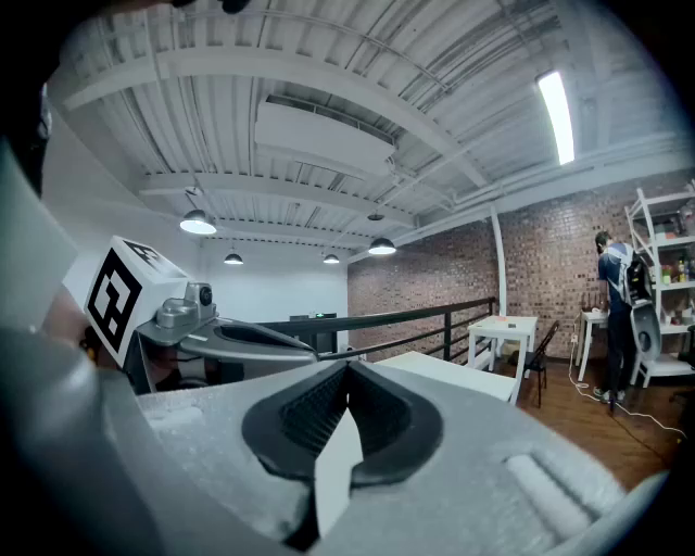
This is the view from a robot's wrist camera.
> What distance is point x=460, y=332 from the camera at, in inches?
103.7 inches.
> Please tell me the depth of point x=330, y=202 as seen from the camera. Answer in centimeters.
The camera is 258.8 centimeters from point x=330, y=202.
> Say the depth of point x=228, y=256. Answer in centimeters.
343.8 centimeters, roughly.
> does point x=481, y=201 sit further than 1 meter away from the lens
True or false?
true
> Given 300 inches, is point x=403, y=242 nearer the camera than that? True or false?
true
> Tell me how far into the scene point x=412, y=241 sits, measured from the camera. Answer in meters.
Its depth is about 3.777 meters.
